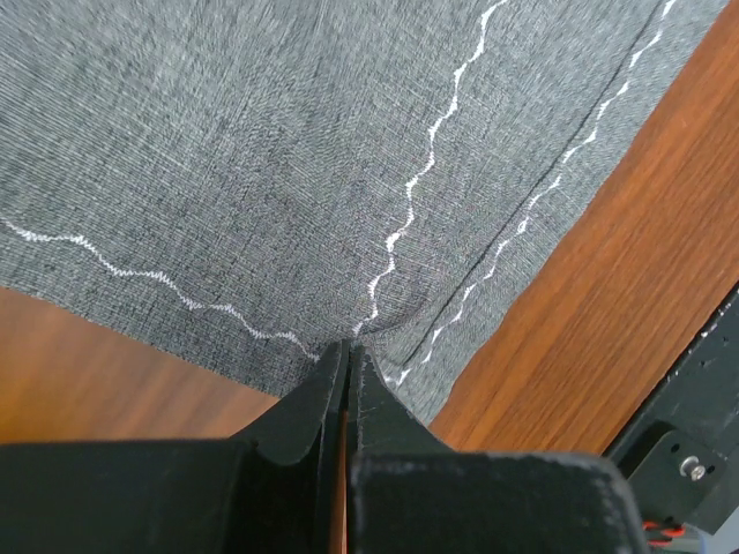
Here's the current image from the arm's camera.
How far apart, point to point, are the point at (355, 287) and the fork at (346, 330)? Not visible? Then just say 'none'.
none
